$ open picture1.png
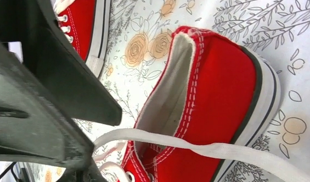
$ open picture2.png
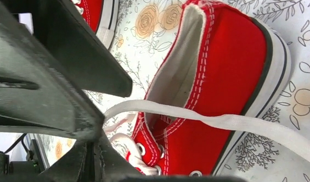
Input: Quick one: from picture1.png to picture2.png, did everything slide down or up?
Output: Up
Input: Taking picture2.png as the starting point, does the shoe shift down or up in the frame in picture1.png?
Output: Down
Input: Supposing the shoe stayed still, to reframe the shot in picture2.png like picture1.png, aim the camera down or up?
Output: Up
